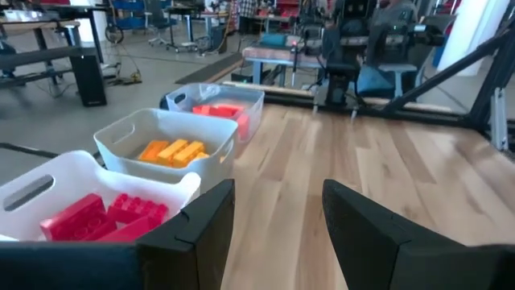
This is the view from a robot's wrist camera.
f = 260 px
Input: How far do the arm's fingertips sit from the white bin at (70, 177)?
Output: 13.6 in
Input: Which way should I jog the tool to line it up with the red block at (81, 224), left or right?
Output: left
Input: Project the fingertip-to-red block at (81, 224) vector onto the approach axis: how long is it?
Output: 6.1 in
